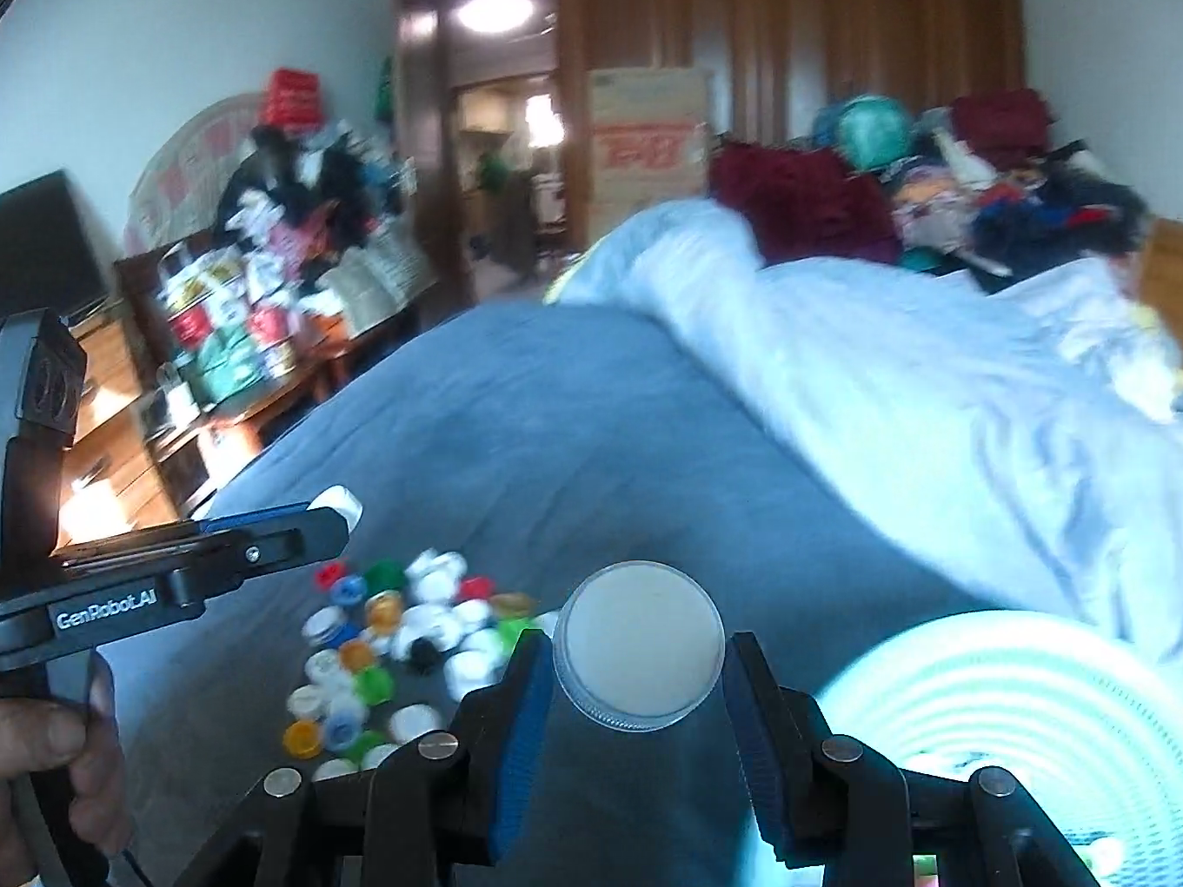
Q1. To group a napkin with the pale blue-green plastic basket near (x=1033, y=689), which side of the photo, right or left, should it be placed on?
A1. right

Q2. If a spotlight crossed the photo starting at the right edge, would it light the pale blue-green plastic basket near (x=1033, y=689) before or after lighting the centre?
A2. before

